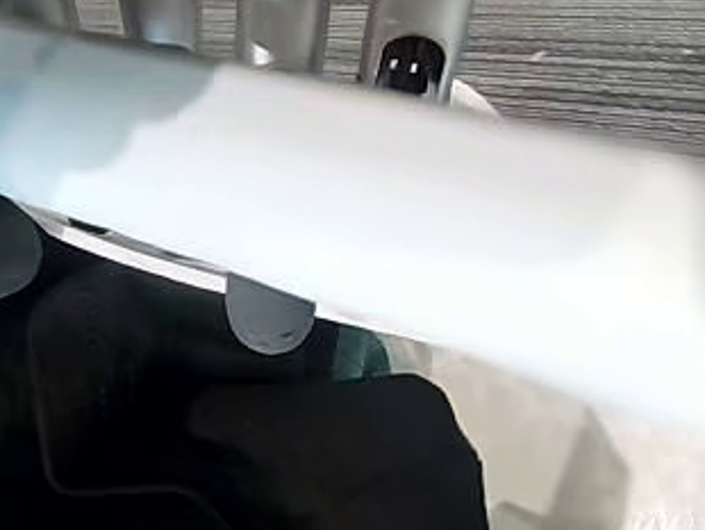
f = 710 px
Pixel (x=599, y=19) vs pixel (x=308, y=142), which is nearer the lens? Use a full sentence.
Answer:
In the depth comparison of pixel (x=599, y=19) and pixel (x=308, y=142), the closer one is pixel (x=308, y=142).
Could you figure out which of pixel (x=603, y=64) and pixel (x=324, y=148) is farther away? Use a full sentence.
Answer:
Between pixel (x=603, y=64) and pixel (x=324, y=148), the object deeper in the scene is pixel (x=603, y=64).
How far from the camera would you say pixel (x=274, y=98) is? Use a full sentence.
Answer:
The depth at pixel (x=274, y=98) is 0.078 m.
